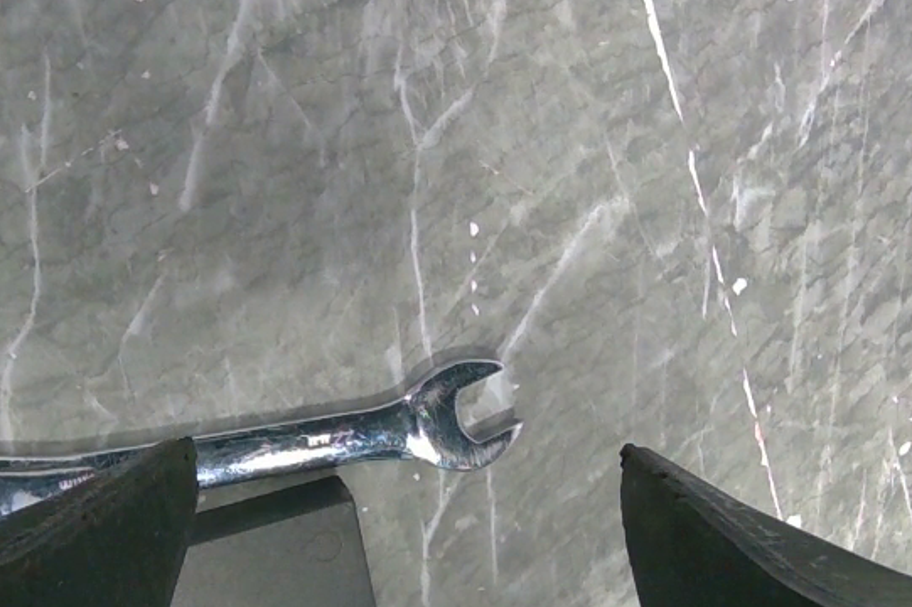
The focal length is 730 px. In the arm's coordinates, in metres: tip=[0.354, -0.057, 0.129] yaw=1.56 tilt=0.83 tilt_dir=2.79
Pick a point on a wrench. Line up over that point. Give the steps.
Wrench: at (280, 444)
Going straight down, the gripper lands at: (307, 384)
Error right in the picture ≈ -0.011 m
Error up in the picture ≈ -0.020 m
Picture right, in the arm's axes = (cos(yaw), sin(yaw)) = (cos(1.56), sin(1.56)) = (0.011, 1.000)
Picture up, in the arm's axes = (-sin(yaw), cos(yaw)) = (-1.000, 0.011)
Move = error right * picture right + error up * picture up = -0.011 * (0.011, 1.000) + (-0.020) * (-1.000, 0.011) = (0.020, -0.011) m
Goal = tip + move = (0.354, -0.057) + (0.020, -0.011) = (0.374, -0.068) m
Length of the move = sqrt(0.020^2 + (-0.011)^2) = 0.023 m
Lined up before moving (within 0.02 m)? 0.023 >= 0.02, so no
